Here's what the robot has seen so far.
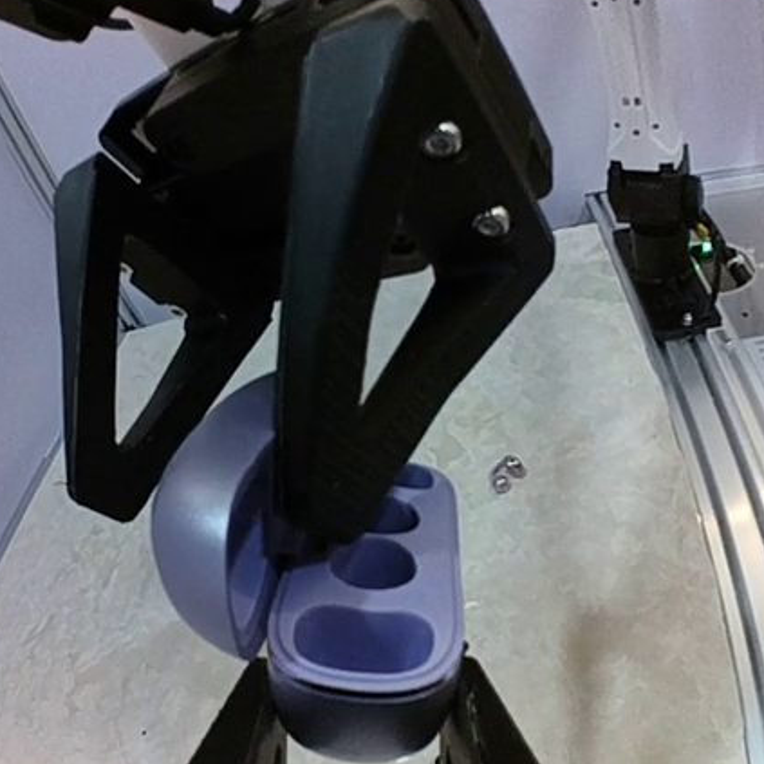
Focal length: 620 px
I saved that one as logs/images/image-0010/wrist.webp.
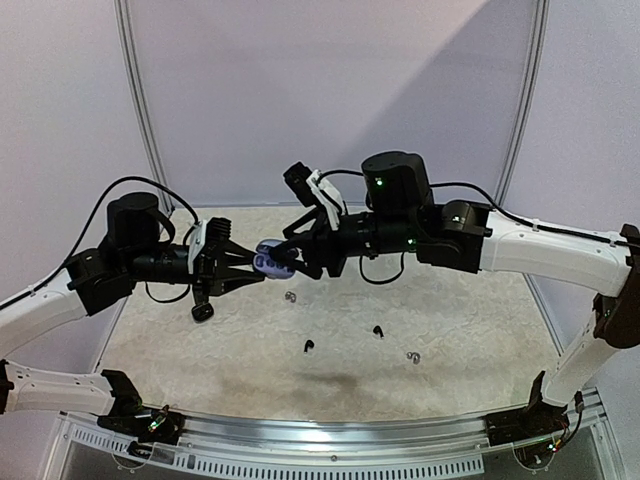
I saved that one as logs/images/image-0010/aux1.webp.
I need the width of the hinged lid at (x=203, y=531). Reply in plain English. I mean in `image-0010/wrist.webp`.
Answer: Around 1.6 centimeters across.
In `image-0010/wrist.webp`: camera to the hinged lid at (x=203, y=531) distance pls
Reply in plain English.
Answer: Maybe 7.5 centimeters.
